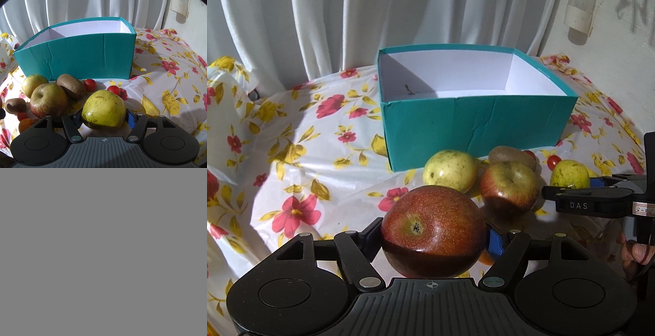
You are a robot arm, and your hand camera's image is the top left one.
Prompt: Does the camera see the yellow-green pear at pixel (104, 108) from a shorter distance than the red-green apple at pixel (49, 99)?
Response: Yes.

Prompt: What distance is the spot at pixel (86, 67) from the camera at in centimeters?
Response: 18.6 centimeters.

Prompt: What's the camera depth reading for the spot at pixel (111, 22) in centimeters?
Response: 28.0 centimeters.

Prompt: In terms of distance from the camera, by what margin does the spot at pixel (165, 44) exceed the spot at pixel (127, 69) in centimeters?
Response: 18.8 centimeters.

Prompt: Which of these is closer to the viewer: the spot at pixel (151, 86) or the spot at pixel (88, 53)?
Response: The spot at pixel (88, 53).

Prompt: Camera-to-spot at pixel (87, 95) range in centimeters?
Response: 19.2 centimeters.

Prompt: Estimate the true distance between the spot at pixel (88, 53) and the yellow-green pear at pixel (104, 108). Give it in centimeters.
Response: 10.5 centimeters.

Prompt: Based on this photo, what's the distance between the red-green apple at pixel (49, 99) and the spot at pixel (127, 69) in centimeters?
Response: 15.0 centimeters.

